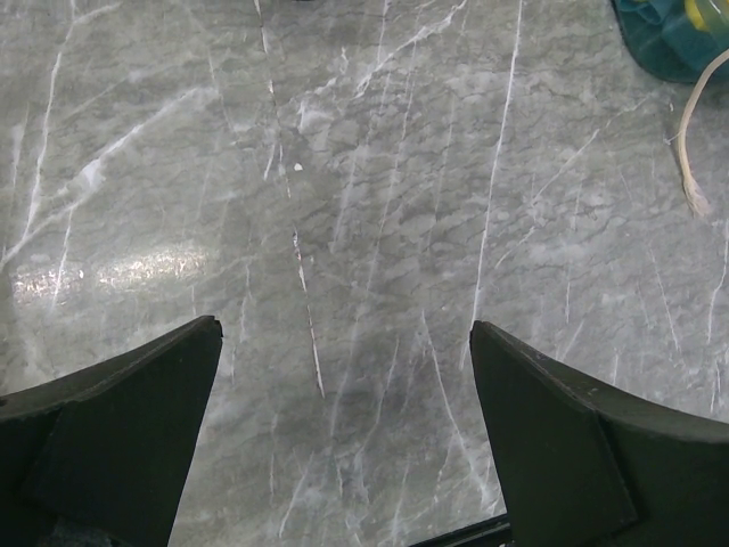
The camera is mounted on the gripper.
### Quick one: lateral offset from the jaws to the teal bin at x=674, y=37?
a: left by 9.4 inches b: right by 9.4 inches
b

### How far in front of the tool tip does the teal bin at x=674, y=37 sit along the gripper's pointing direction, ignoring sideways offset?
a: 2.7 inches b: 5.4 inches c: 10.8 inches
c

